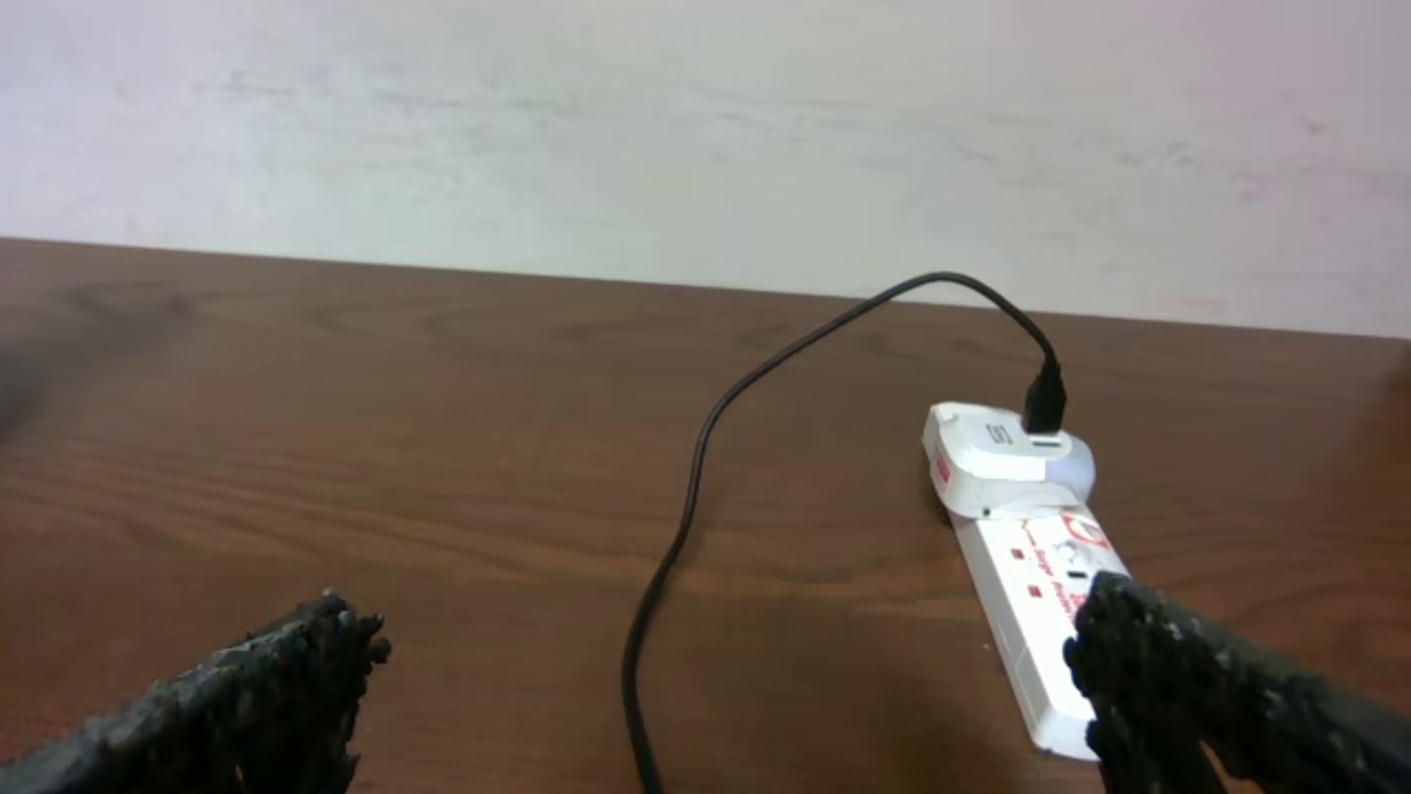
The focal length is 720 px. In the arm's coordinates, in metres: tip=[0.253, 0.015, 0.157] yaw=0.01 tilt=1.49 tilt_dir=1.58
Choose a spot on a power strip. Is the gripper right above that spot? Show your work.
Power strip: pixel (1010, 477)
Where the gripper would land: below the picture
Offset right in the picture ~ 0.142 m
Offset up in the picture ~ 0.197 m
Picture right, in the arm's axes = (cos(yaw), sin(yaw)) = (cos(0.01), sin(0.01)) = (1.000, 0.010)
Picture up, in the arm's axes = (-sin(yaw), cos(yaw)) = (-0.010, 1.000)
Move = offset right * picture right + offset up * picture up = 0.142 * (1.000, 0.010) + 0.197 * (-0.010, 1.000) = (0.140, 0.198) m
Target = tip + move = (0.253, 0.015) + (0.140, 0.198) = (0.393, 0.213) m
Distance to move = sqrt(0.140**2 + 0.198**2) = 0.242 m
Lined up (within 0.02 m)? 0.242 >= 0.02, so no
